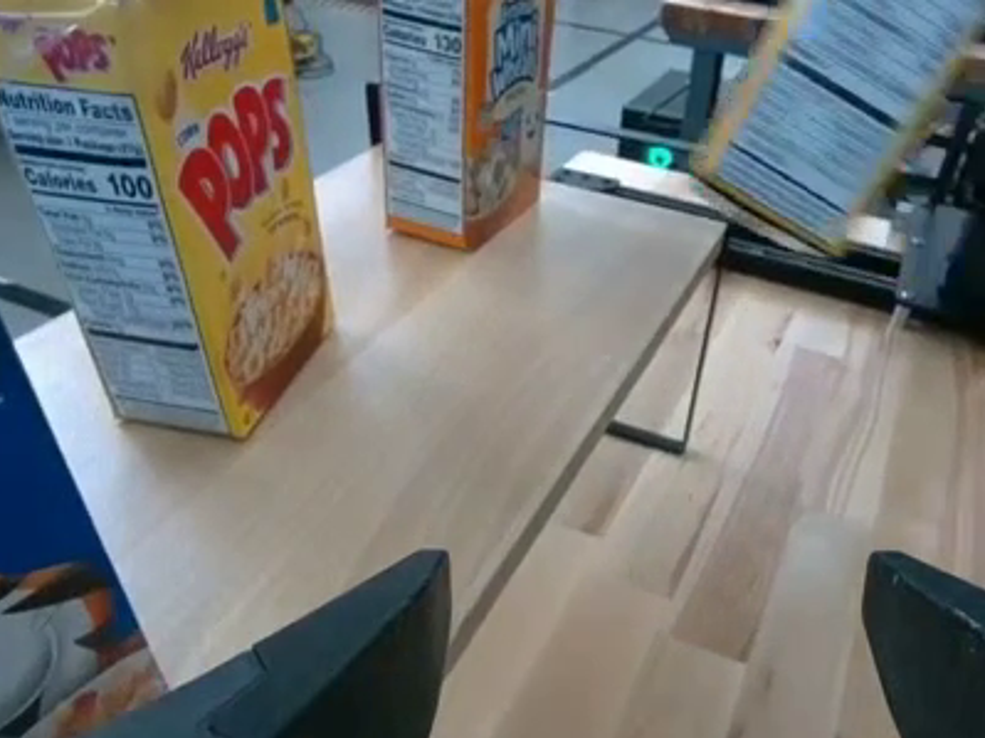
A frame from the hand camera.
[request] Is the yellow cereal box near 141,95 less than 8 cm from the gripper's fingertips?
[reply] No.
